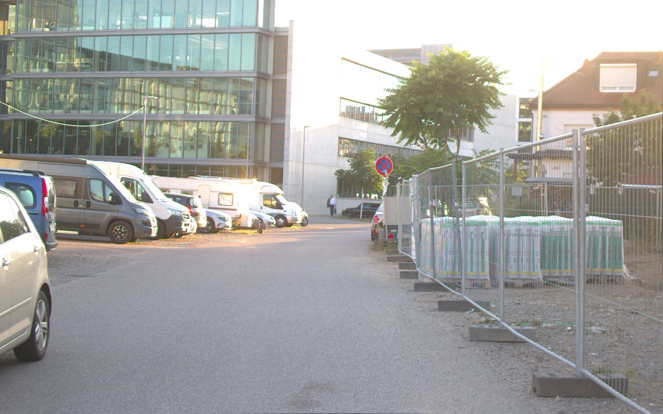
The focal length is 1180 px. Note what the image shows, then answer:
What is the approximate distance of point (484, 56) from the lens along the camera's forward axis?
3827 centimetres

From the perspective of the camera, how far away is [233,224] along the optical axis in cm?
5079

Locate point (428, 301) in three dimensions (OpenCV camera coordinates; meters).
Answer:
(1.46, 1.45, 17.46)

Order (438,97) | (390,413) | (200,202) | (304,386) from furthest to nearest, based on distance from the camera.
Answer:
(200,202) → (438,97) → (304,386) → (390,413)

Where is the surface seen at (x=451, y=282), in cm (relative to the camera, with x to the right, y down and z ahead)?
(189, 123, 1835)

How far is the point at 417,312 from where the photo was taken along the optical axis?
15713 millimetres

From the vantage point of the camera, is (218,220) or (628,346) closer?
(628,346)

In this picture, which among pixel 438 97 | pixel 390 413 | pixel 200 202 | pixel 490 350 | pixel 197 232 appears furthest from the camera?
pixel 200 202

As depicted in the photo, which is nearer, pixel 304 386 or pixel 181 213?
pixel 304 386

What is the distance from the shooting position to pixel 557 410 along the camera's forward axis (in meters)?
8.48

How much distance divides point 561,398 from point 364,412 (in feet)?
4.95

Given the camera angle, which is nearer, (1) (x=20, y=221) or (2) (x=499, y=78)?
(1) (x=20, y=221)

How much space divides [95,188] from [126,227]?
1531mm

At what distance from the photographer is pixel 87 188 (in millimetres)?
36572

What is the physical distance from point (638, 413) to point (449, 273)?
1010cm

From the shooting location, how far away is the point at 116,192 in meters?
36.6

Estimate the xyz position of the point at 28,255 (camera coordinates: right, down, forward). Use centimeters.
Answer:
(-247, 43, 974)

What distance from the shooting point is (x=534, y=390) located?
929cm

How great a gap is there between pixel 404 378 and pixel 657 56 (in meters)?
51.0

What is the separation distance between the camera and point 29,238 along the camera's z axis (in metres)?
9.77

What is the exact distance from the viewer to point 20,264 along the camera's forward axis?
9.30 meters

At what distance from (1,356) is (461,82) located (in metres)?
29.5

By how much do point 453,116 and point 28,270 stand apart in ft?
92.3
